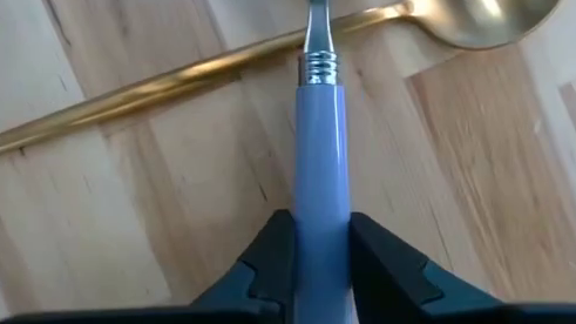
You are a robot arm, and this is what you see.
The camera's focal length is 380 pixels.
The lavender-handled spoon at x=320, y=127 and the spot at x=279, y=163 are 2.1 cm apart.
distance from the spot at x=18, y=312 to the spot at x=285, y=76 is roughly 10.1 cm
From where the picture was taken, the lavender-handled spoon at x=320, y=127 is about 9.3 cm away.
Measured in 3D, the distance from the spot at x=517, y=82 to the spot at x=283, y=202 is 7.8 cm.
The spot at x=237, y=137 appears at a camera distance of 10.9 cm.
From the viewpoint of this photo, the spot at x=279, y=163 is 10.9 cm away.
